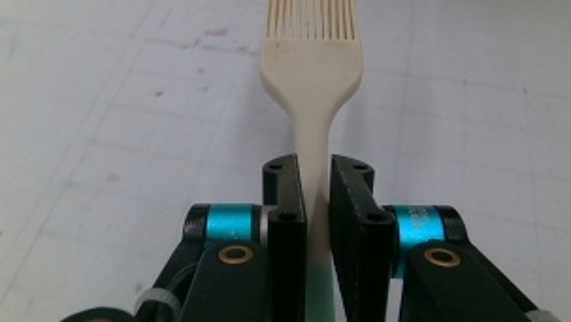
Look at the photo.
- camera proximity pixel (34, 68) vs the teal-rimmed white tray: not in frame
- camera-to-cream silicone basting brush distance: 0.124 meters
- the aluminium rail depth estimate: no aluminium rail in this image
